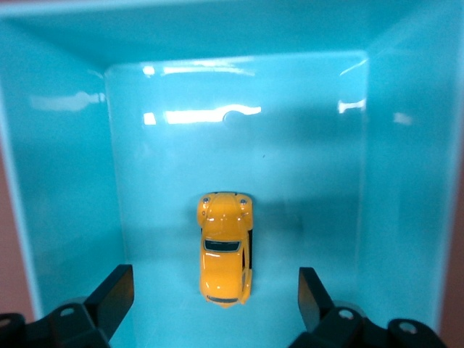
1. right of the claw: the teal bin at pixel column 66, row 182?
no
2. How far does the hand have to reach forward to get level with the yellow beetle car at pixel column 225, row 254 (centimetres)?
5.6
3. Please report the up or down distance, in the wrist camera image, between the gripper's pointing line and the teal bin at pixel column 66, row 182. Measure in centimetres. Positive means up.
5.6
4. how far is the yellow beetle car at pixel column 225, row 254 off the gripper centerline, left or right (centimetres)? Count right as positive.
0.4
